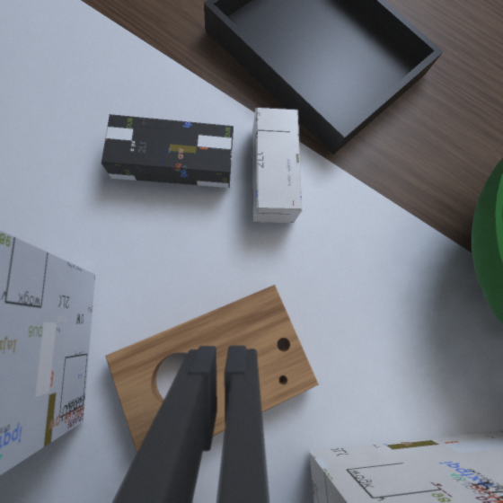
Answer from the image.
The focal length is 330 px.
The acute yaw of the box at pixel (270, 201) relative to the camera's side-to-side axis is 90°.
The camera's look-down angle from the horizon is 75°.
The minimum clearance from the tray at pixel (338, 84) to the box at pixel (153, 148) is 5 cm.
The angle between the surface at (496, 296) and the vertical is 16°.
